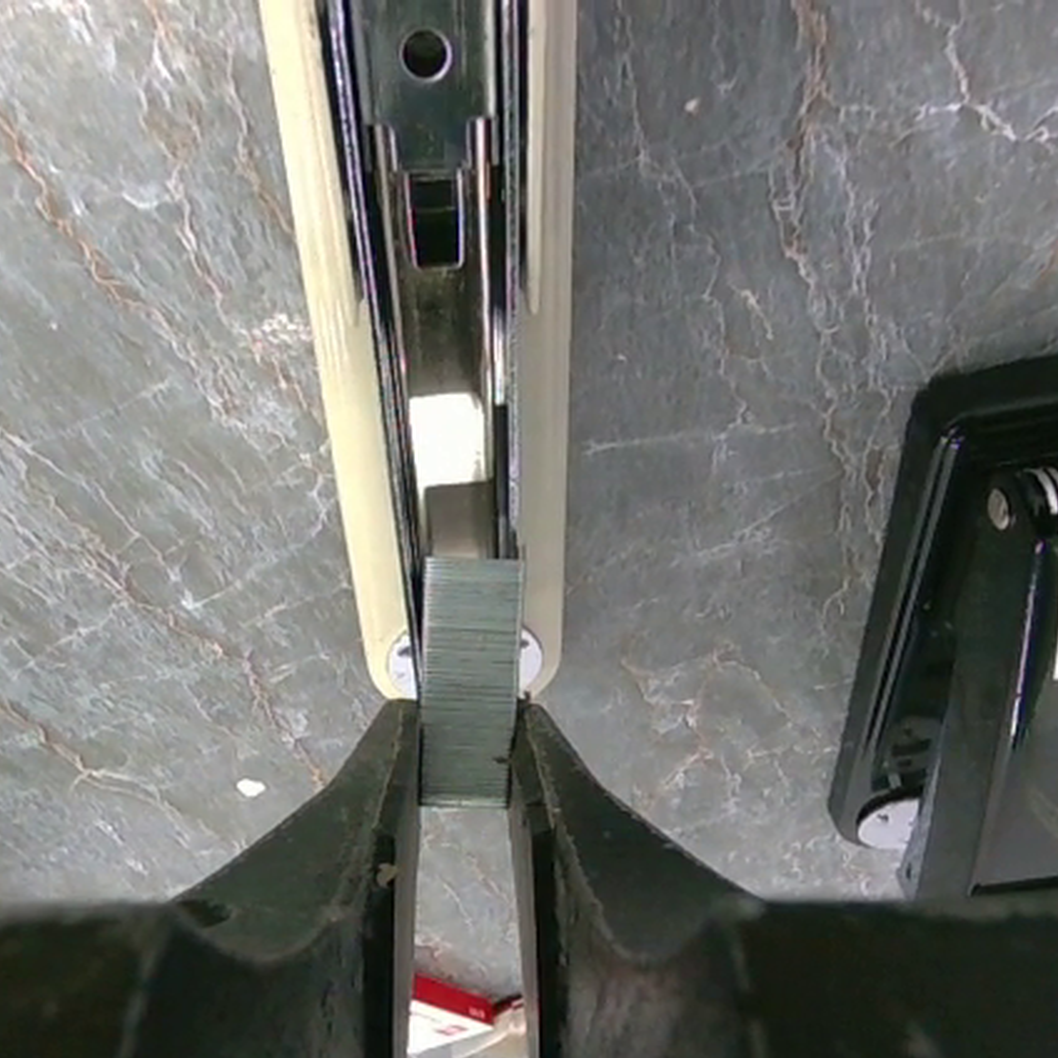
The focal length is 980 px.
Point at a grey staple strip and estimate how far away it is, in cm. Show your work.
Pixel: (472, 592)
Edge pixels: (464, 803), (474, 559)
Span in the image = √((474 − 464)² + (803 − 559)²) = 244 px
Real span ≈ 3.3 cm
Distance = focal length × real span / span in the image = 980 × 3.3 / 244 = 13.3 cm
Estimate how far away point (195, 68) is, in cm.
10.8
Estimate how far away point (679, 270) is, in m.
0.131
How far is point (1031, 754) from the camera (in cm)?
15.2
